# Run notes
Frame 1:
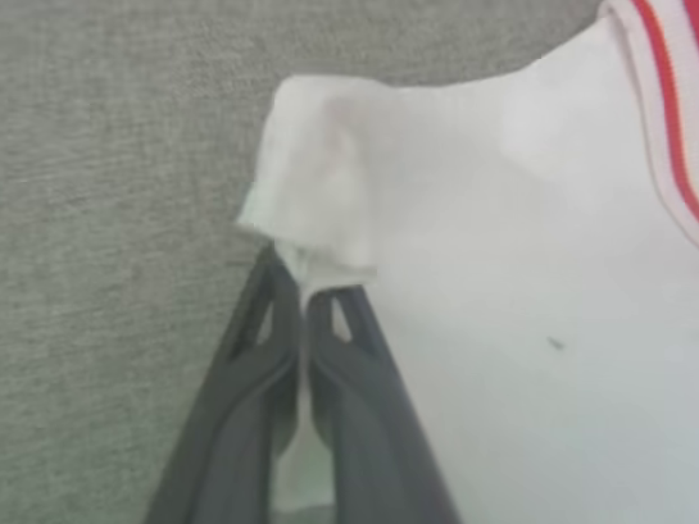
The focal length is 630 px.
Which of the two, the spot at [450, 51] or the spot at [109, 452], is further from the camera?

the spot at [450, 51]

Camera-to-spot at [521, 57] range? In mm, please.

148 millimeters

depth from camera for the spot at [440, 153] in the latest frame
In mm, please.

135 millimeters

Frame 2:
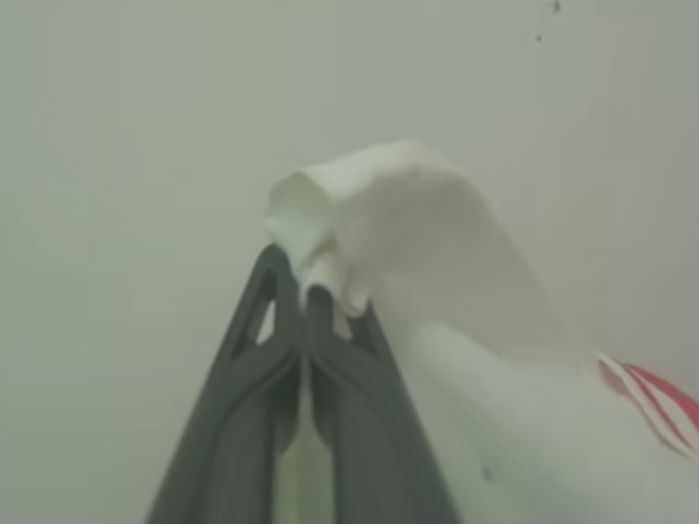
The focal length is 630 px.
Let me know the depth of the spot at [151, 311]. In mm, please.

307 millimeters

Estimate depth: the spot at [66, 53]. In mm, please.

291 millimeters

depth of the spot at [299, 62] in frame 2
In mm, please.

302 millimeters

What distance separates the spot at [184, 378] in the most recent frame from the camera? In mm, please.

313 millimeters

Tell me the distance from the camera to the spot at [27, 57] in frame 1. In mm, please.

134 millimeters

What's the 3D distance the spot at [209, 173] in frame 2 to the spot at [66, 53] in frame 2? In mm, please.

90 millimeters

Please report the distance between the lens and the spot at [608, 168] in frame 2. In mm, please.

307 millimeters

